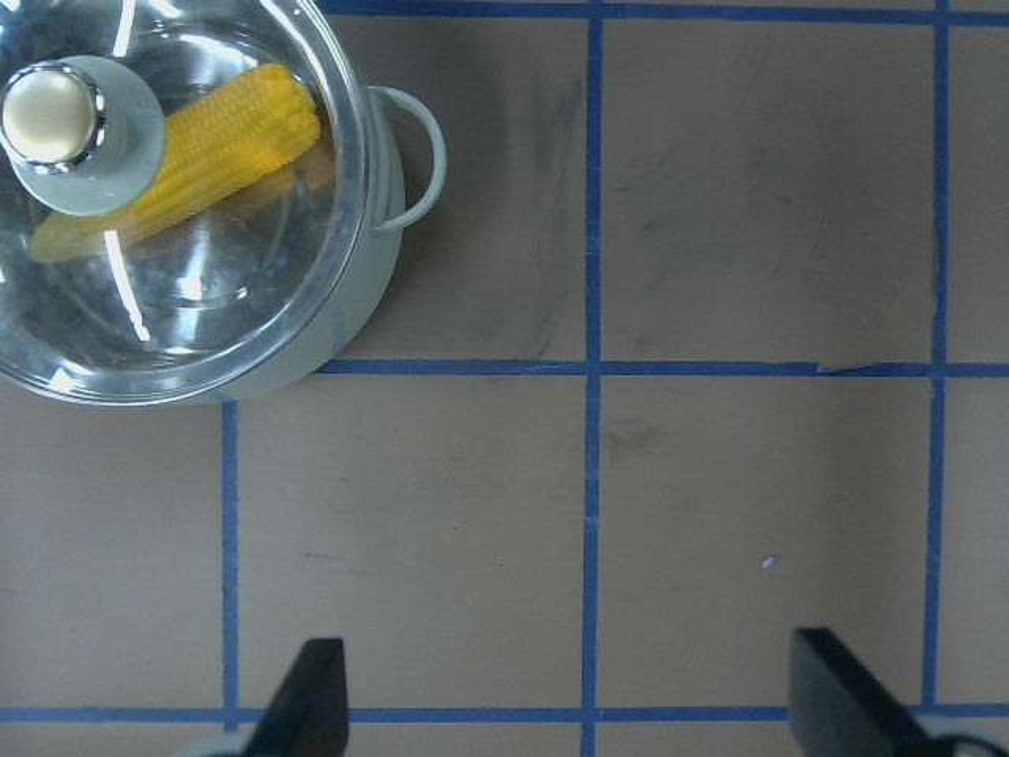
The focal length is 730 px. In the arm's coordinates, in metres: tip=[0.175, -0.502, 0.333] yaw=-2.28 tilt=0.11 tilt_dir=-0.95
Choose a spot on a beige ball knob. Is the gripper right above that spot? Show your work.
Beige ball knob: pixel (51, 114)
Spot straight below the gripper: (515, 473)
Error right in the image: about -0.190 m
Error up in the image: about 0.171 m
Image right, in the arm's axes = (cos(yaw), sin(yaw)) = (cos(-2.28), sin(-2.28)) = (-0.651, -0.759)
Image up, in the arm's axes = (-sin(yaw), cos(yaw)) = (0.759, -0.651)
Move = error right * image right + error up * image up = -0.190 * (-0.651, -0.759) + 0.171 * (0.759, -0.651) = (0.253, 0.033) m
Target = tip + move = (0.175, -0.502) + (0.253, 0.033) = (0.428, -0.469) m
Distance to move = sqrt(0.253^2 + 0.033^2) = 0.255 m
Lined up (within 0.02 m)? 0.255 >= 0.02, so no
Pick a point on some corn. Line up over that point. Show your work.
Corn: pixel (254, 125)
Spot straight below the gripper: (515, 473)
Error right in the image: about -0.139 m
Error up in the image: about 0.200 m
Image right, in the arm's axes = (cos(yaw), sin(yaw)) = (cos(-2.28), sin(-2.28)) = (-0.651, -0.759)
Image up, in the arm's axes = (-sin(yaw), cos(yaw)) = (0.759, -0.651)
Move = error right * image right + error up * image up = -0.139 * (-0.651, -0.759) + 0.200 * (0.759, -0.651) = (0.242, -0.025) m
Target = tip + move = (0.175, -0.502) + (0.242, -0.025) = (0.417, -0.527) m
Distance to move = sqrt(0.242^2 + (-0.025)^2) = 0.243 m
Lined up before moving (within 0.02 m)? 0.243 >= 0.02, so no
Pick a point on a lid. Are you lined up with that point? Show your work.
Lid: pixel (128, 311)
Spot straight below the gripper: (515, 473)
Error right in the image: about -0.205 m
Error up in the image: about 0.101 m
Image right, in the arm's axes = (cos(yaw), sin(yaw)) = (cos(-2.28), sin(-2.28)) = (-0.651, -0.759)
Image up, in the arm's axes = (-sin(yaw), cos(yaw)) = (0.759, -0.651)
Move = error right * image right + error up * image up = -0.205 * (-0.651, -0.759) + 0.101 * (0.759, -0.651) = (0.210, 0.090) m
Target = tip + move = (0.175, -0.502) + (0.210, 0.090) = (0.385, -0.412) m
Distance to move = sqrt(0.210^2 + 0.090^2) = 0.228 m
Lined up (within 0.02 m)? 0.228 >= 0.02, so no
